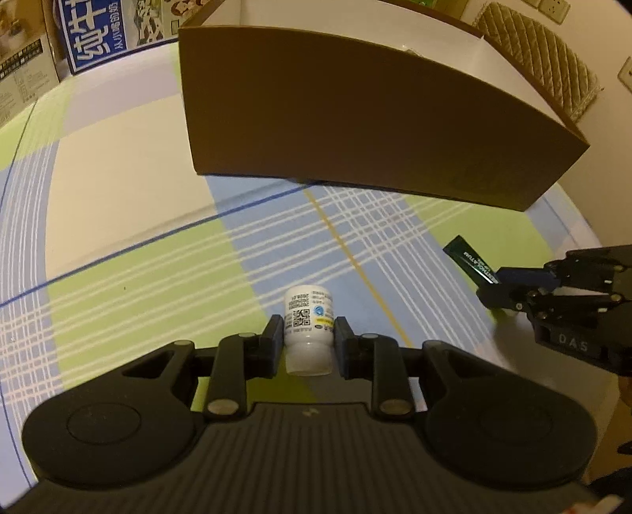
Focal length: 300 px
I'd like to know which is nearer the camera: the smooth white cylindrical bottle near (308, 332) or the surface at (313, 94). Tell me briefly. The closer one is the smooth white cylindrical bottle near (308, 332).
What distance is the surface at (549, 236) from the camera at, in inches? Tell me briefly. Maybe 10.3 in.
Guess how far the surface at (362, 98) is from the lens. (in inches) Tell me briefly. The surface at (362, 98) sits about 6.3 in away.
depth of the surface at (109, 393)
(in inches) Tell me briefly. Around 2.2 in.
